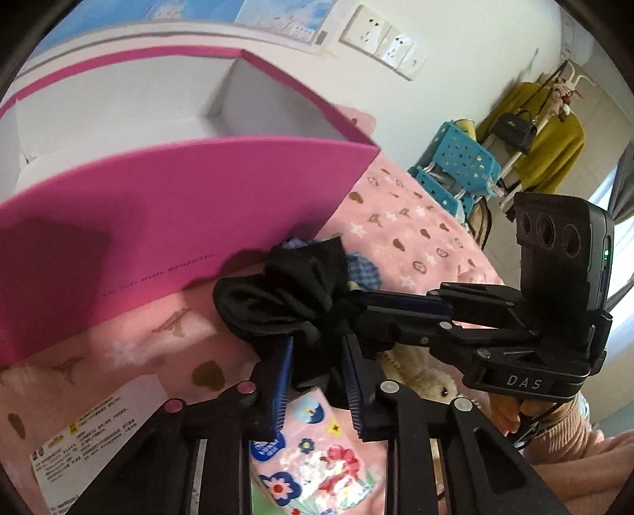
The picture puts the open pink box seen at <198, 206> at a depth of 92 mm.
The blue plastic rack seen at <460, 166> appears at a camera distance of 669 mm.
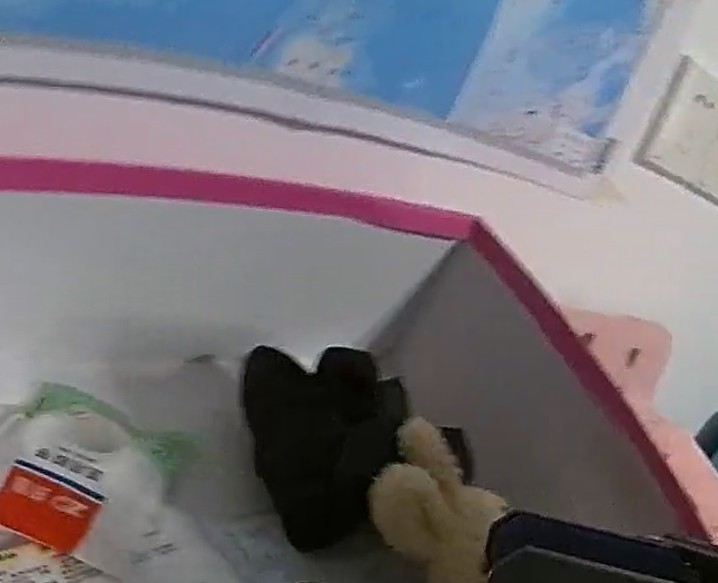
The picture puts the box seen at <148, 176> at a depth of 249 mm.
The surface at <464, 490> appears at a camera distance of 260 mm.
